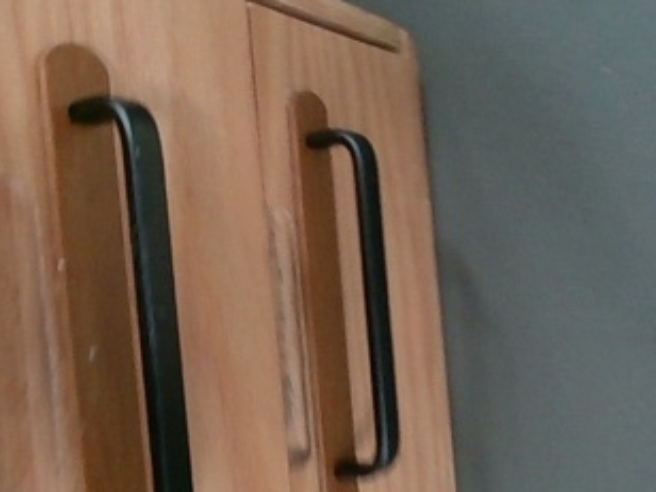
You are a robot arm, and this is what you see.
I want to know how far the surface at (186, 322) is from the surface at (13, 154).
About 3.5 inches
Check if the surface at (243, 358) is closer to camera than the surface at (608, 1). Answer yes or no.
Yes
Between the surface at (458, 199) and the surface at (252, 39), which is at greater depth?
The surface at (458, 199)
